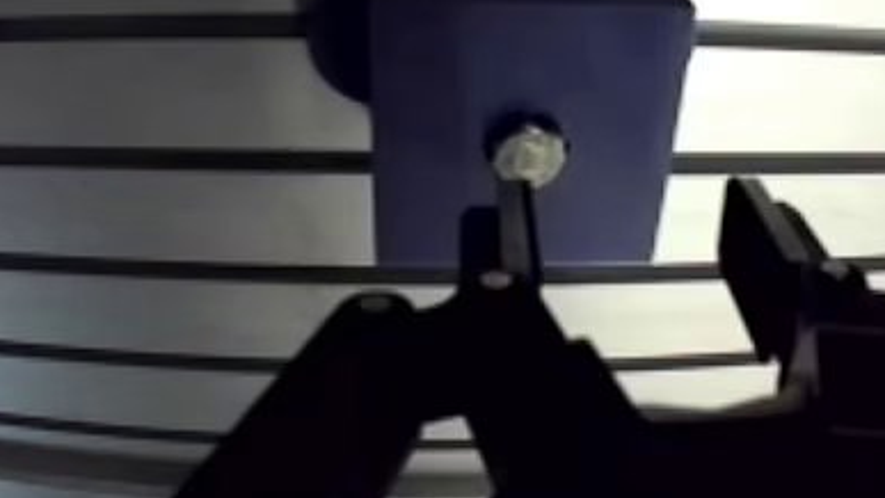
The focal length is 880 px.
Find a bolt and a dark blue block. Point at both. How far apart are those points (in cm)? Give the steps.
Bolt: at (531, 151), depth ≈ 20.6 cm
Dark blue block: at (531, 12), depth ≈ 19.5 cm
Difference in the image plane ≈ 3.1 cm
Depth difference = 20.6 - 19.5 = 1.1 cm
Total distance = √(difference in the image plane² + depth difference²) = √(3.1² + 1.1²) = 3.3 cm
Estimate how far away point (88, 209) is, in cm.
30.0
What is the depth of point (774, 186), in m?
0.31
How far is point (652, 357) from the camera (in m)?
0.35
